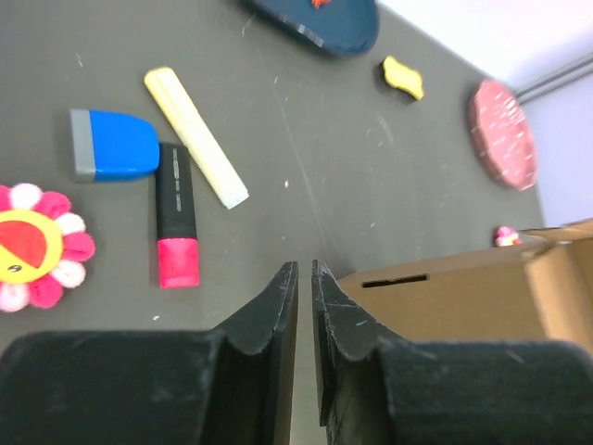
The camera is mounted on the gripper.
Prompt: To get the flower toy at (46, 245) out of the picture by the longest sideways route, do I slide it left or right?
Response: right

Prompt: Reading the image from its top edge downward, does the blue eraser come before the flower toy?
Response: yes

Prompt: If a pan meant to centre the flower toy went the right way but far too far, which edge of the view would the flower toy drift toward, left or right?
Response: right

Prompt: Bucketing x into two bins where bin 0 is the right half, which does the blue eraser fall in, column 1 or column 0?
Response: column 1

